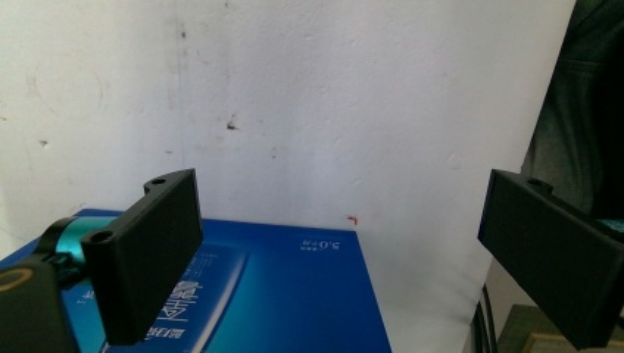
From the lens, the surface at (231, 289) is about 20.5cm away.
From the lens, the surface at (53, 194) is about 27.7cm away.
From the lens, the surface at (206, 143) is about 26.7cm away.
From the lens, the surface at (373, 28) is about 24.1cm away.
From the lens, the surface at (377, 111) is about 26.3cm away.
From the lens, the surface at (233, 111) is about 25.9cm away.
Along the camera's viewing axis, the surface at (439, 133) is 27.1cm out.
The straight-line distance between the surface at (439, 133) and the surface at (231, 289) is 20.4cm.
